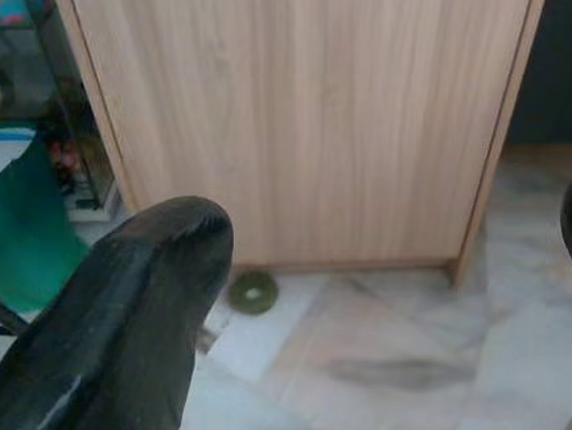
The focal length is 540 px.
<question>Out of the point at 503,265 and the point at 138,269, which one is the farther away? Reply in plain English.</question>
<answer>The point at 503,265 is deeper.</answer>
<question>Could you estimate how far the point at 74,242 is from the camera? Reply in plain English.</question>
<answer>I'd say 106.9 centimetres.</answer>
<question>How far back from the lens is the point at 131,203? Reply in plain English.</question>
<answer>Roughly 85.0 centimetres from the viewpoint.</answer>
